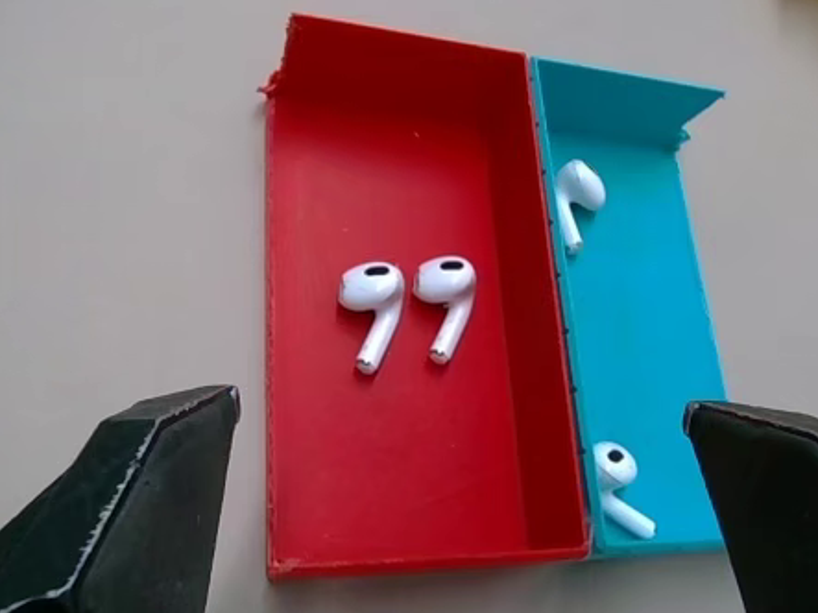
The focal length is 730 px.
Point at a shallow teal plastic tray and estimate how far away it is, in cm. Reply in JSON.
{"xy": [643, 359], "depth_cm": 23.4}
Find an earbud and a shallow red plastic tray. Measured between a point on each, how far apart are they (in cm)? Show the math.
Earbud: pixel (373, 287), depth ≈ 20.1 cm
Shallow red plastic tray: pixel (418, 466), depth ≈ 20.0 cm
Difference in the image plane ≈ 5.1 cm
Depth difference = 20.1 - 20.0 = 0.1 cm
Straight-line distance = sqrt(difference in the image plane^2 + depth difference^2) = sqrt(5.1^2 + 0.1^2) = 5.1 cm
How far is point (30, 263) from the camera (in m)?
0.189
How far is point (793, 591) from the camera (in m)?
0.080
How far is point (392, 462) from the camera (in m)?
0.198
